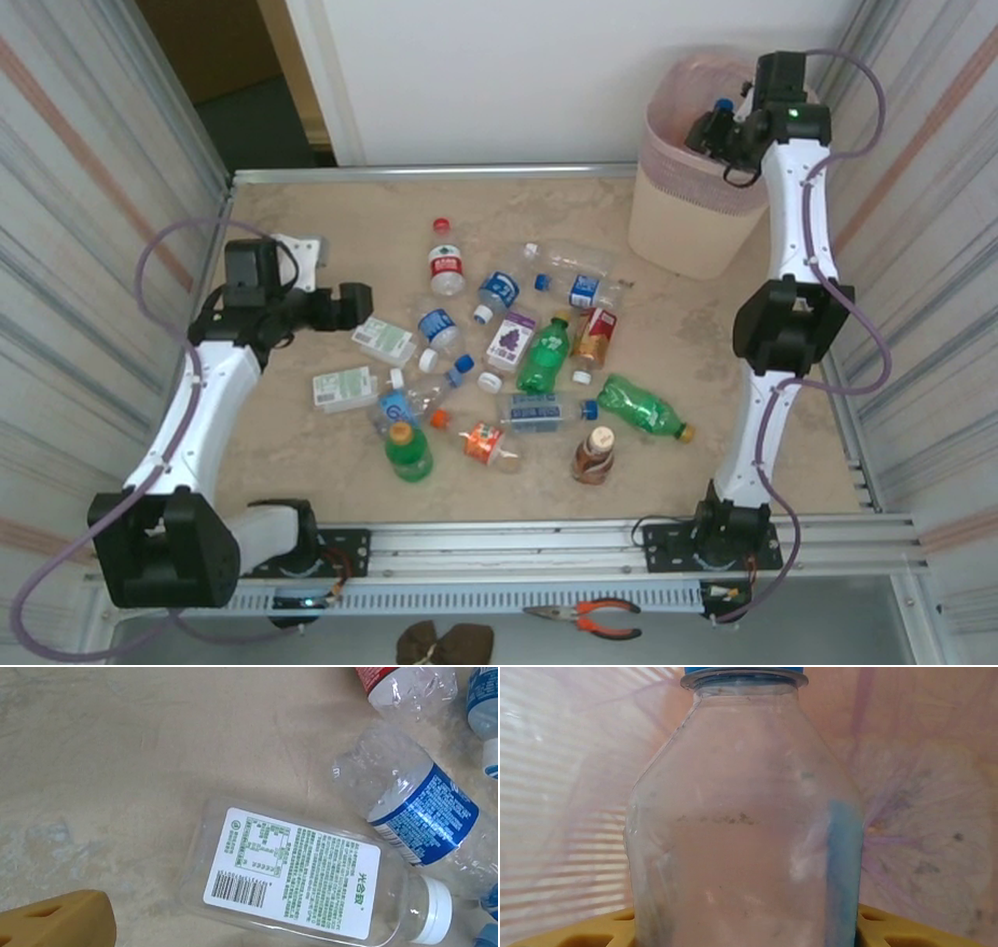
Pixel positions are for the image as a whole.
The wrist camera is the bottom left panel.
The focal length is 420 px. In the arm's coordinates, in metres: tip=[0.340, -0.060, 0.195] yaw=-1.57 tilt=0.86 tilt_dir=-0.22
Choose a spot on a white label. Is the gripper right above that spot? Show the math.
White label: pixel (302, 876)
Where the gripper would land: (237, 911)
Error right in the image: about 0.035 m
Error up in the image: about 0.019 m
Image right, in the arm's axes = (cos(yaw), sin(yaw)) = (cos(-1.57), sin(-1.57)) = (0.001, -1.000)
Image up, in the arm's axes = (-sin(yaw), cos(yaw)) = (1.000, 0.001)
Move = error right * image right + error up * image up = 0.035 * (0.001, -1.000) + 0.019 * (1.000, 0.001) = (0.019, -0.035) m
Goal = tip + move = (0.340, -0.060) + (0.019, -0.035) = (0.359, -0.095) m
Distance to move = sqrt(0.019^2 + (-0.035)^2) = 0.040 m
Lined up (within 0.02 m)? 0.040 >= 0.02, so no
